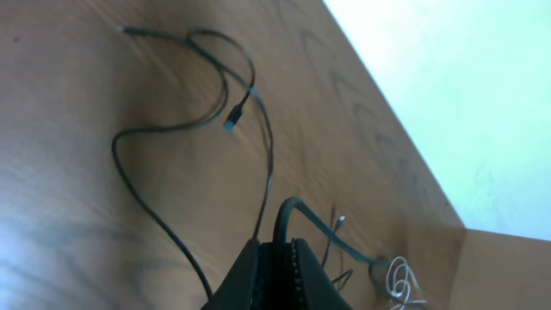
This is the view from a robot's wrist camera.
The point at (77, 65) is how far from the camera? Answer in cm.
30.5 cm from the camera.
Check whether the point at (65, 281) lies at a greater depth than the point at (430, 49).
no
distance from camera to the point at (450, 206)? Answer in cm.
Estimated at 96.4 cm.
The point at (127, 195) is how far from the camera? Answer in cm.
Around 33.6 cm.
Who's closer to the camera, the point at (462, 202) or the point at (313, 167)?
That would be the point at (313, 167).
Between the point at (313, 167) and the point at (65, 281), what's the distance? Answer in cm.
39.9 cm or so.
